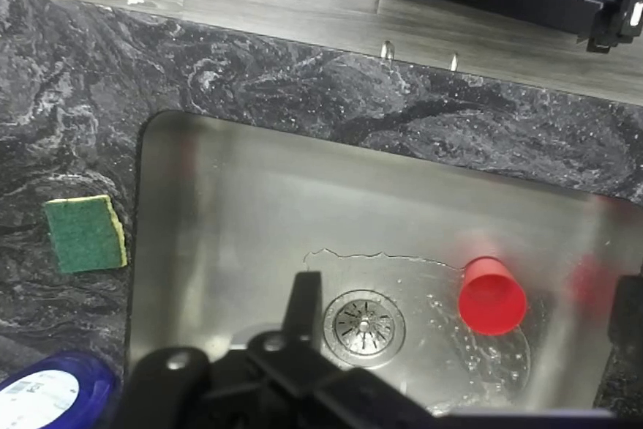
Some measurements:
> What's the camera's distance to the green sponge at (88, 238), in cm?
56.7
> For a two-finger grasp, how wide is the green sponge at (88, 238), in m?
0.079
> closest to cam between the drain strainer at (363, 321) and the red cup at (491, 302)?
red cup
